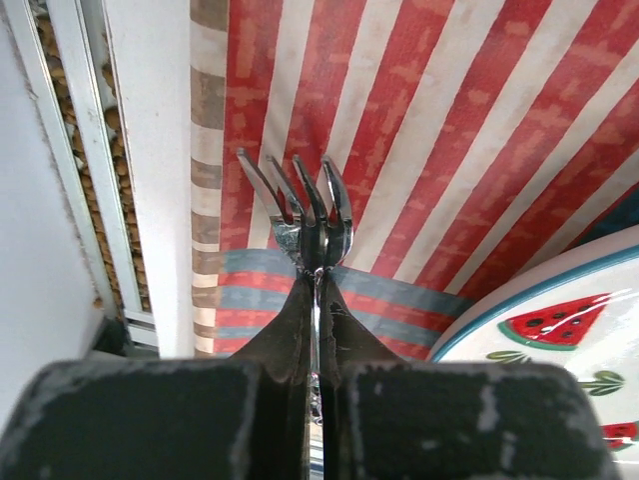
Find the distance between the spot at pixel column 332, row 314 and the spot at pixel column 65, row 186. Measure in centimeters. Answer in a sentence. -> I get 17.8cm.
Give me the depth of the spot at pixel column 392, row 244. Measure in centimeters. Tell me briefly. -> About 13.0cm from the camera.
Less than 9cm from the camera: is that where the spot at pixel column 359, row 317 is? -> no
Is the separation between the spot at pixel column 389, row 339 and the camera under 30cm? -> yes
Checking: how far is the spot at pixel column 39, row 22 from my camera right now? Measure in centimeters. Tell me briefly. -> About 14.9cm.
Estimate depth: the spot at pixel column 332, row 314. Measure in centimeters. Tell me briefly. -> About 10.6cm.
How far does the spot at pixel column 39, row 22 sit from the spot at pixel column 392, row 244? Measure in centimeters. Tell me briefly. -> Looks like 15.9cm.
